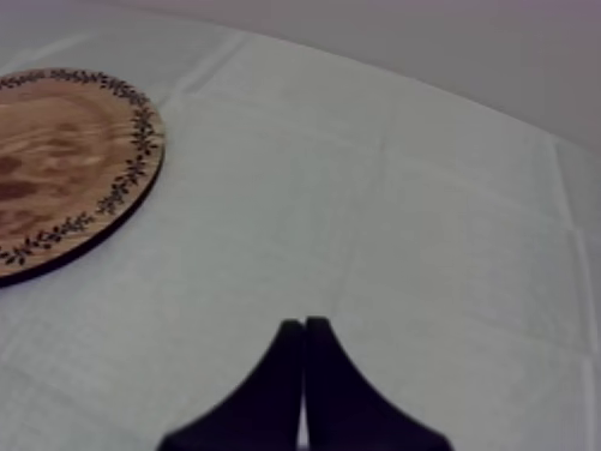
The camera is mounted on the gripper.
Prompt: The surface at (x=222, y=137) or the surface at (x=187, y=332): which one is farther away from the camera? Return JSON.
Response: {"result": "surface at (x=222, y=137)"}

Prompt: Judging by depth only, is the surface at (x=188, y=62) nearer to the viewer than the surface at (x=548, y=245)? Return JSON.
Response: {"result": false}

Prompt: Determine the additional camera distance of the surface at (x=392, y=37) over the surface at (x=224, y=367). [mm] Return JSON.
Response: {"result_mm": 302}

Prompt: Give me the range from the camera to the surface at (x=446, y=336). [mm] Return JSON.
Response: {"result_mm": 322}

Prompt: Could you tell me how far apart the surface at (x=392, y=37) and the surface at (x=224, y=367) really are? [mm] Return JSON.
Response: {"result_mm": 481}

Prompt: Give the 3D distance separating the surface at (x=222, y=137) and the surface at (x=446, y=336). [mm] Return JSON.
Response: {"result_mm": 269}

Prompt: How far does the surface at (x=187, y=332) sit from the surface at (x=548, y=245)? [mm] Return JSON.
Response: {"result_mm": 344}

